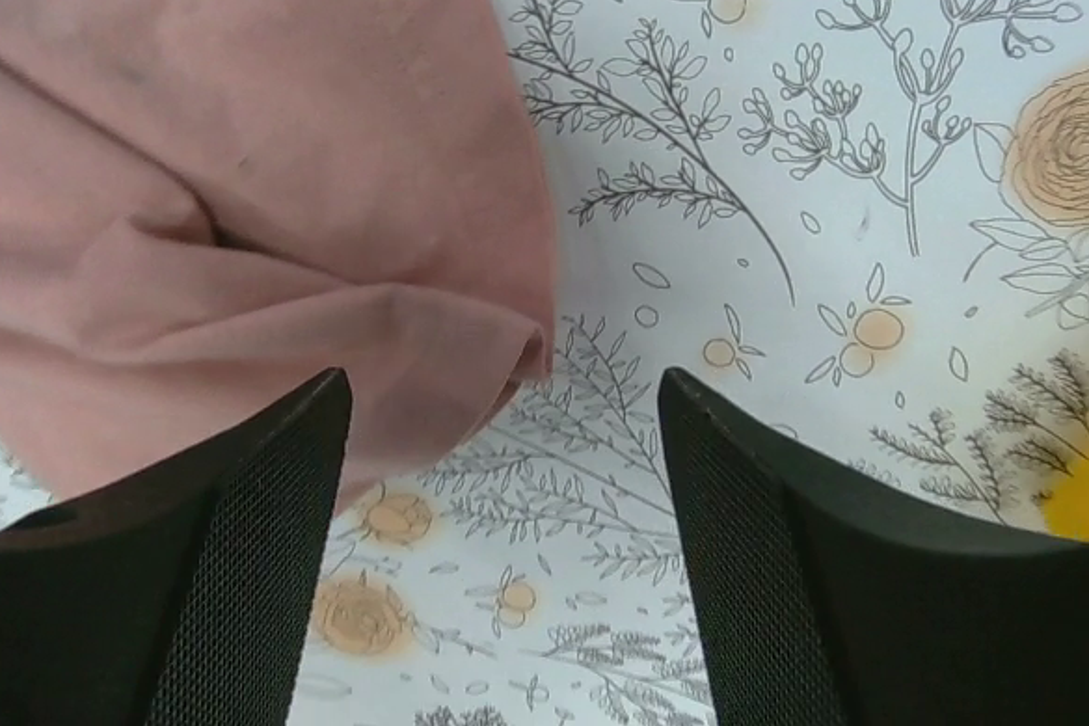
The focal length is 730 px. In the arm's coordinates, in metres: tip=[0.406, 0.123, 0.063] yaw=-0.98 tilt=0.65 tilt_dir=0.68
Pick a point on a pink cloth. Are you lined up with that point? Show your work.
Pink cloth: pixel (192, 43)
Spot straight below the gripper: (512, 339)
Error right in the image ≈ -0.084 m
Error up in the image ≈ 0.072 m
Image right, in the arm's axes = (cos(yaw), sin(yaw)) = (cos(-0.98), sin(-0.98)) = (0.557, -0.830)
Image up, in the arm's axes = (-sin(yaw), cos(yaw)) = (0.830, 0.557)
Move = error right · image right + error up · image up = -0.084 · (0.557, -0.830) + 0.072 · (0.830, 0.557) = (0.013, 0.110) m
New position = tip + move = (0.406, 0.123) + (0.013, 0.110) = (0.419, 0.233) m
Length of the move = √(0.013² + 0.110²) = 0.111 m
Lined up (within 0.02 m)? 0.111 ≥ 0.02, so no
